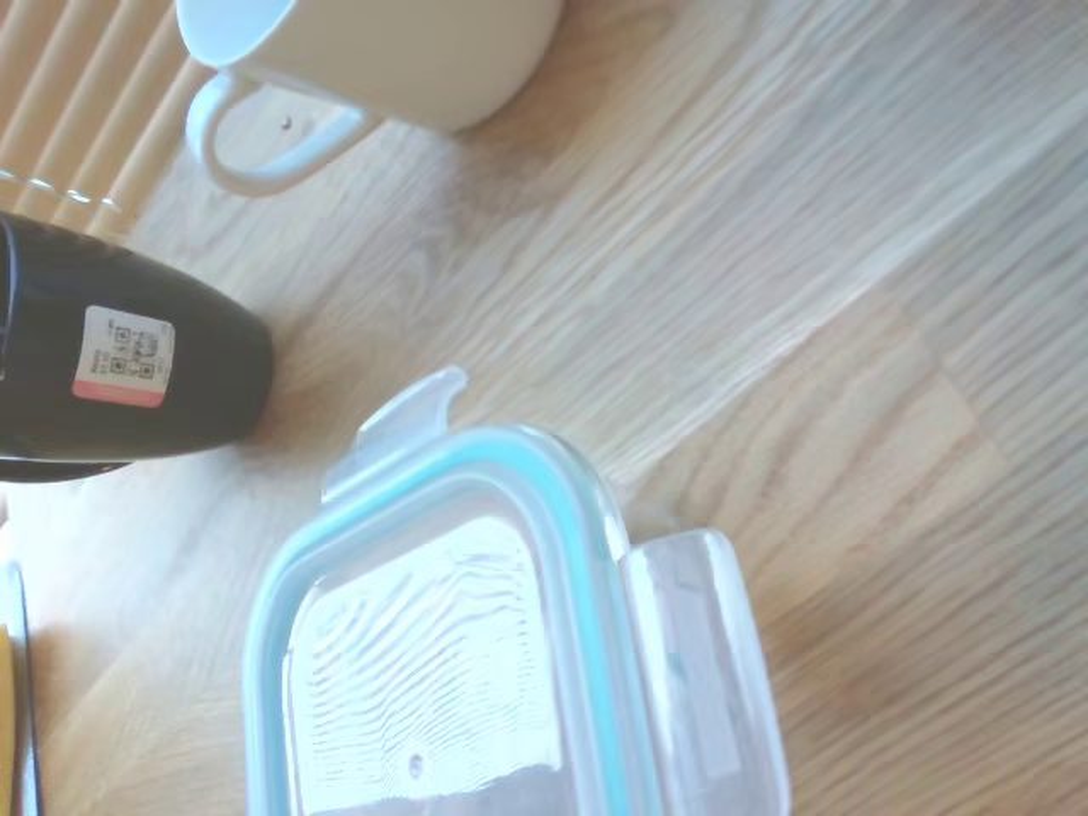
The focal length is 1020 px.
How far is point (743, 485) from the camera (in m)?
0.243
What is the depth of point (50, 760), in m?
0.507
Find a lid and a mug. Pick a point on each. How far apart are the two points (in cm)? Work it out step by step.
Lid: at (466, 646), depth ≈ 20.8 cm
Mug: at (429, 63), depth ≈ 29.4 cm
Gap across the image ≈ 14.9 cm
Depth gap = 29.4 − 20.8 = 8.6 cm
Straight-line distance = √(gap across the image² + depth gap²) = √(14.9² + 8.6²) = 17.2 cm
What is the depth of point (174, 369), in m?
0.365
